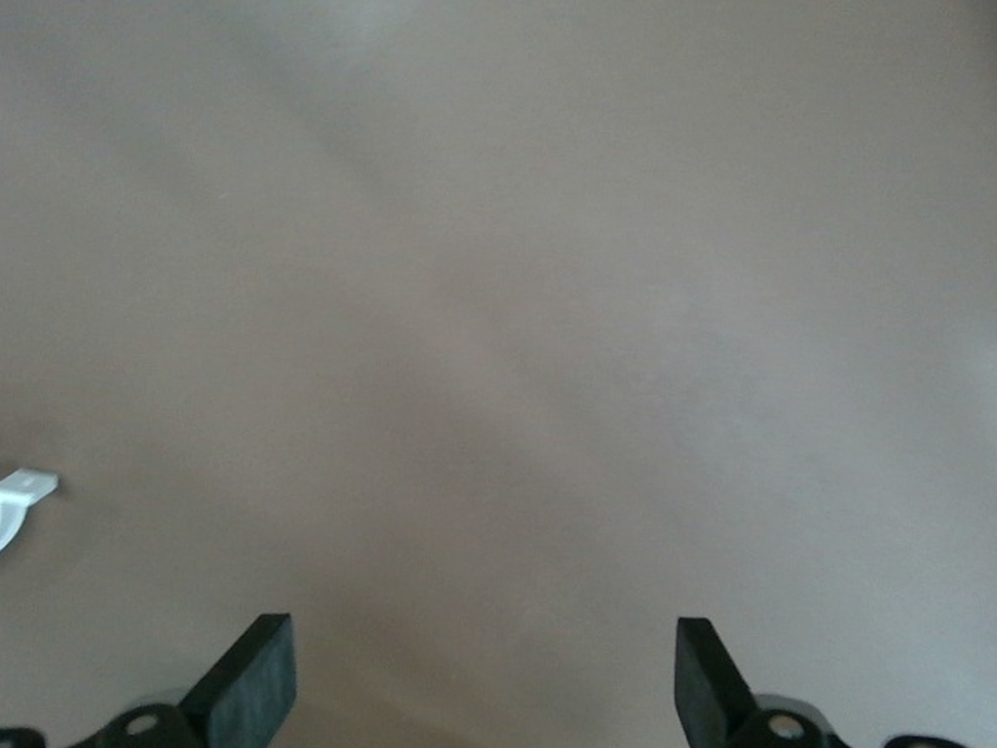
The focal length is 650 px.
Estimate how much forward motion is left before the fingertips draw even with the white clip near (x=24, y=488). Answer in mm. Roughly is fine. Write numbers in words. Two hundred thirteen millimetres
Compute the lateral displacement of the white clip near (x=24, y=488) from the center of the fingertips. Answer in mm. Roughly is fine. Write numbers in words. Two hundred eighty-five millimetres left
